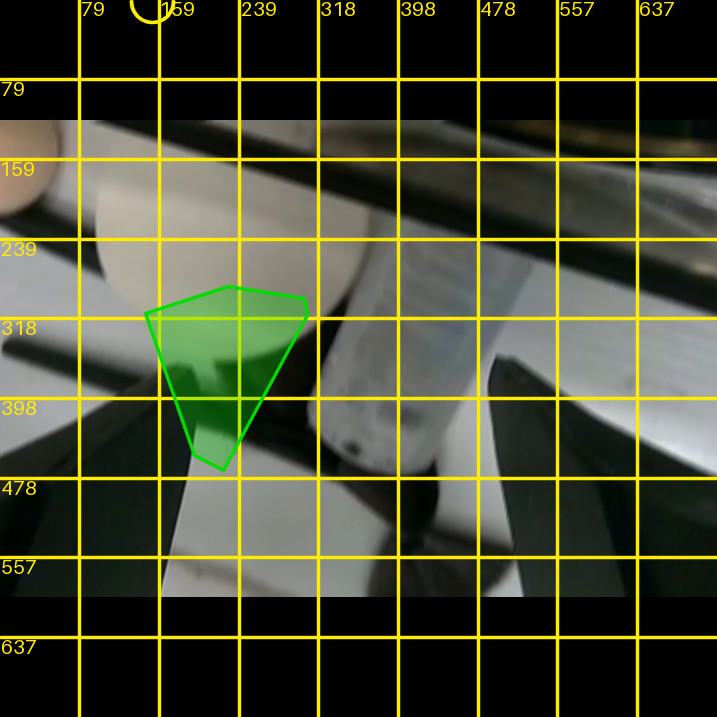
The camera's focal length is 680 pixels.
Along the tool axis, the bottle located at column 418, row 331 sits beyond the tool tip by 2.8 cm.
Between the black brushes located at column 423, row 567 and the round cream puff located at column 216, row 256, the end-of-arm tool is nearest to the round cream puff.
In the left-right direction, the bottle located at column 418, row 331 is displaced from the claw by 1.9 cm right.
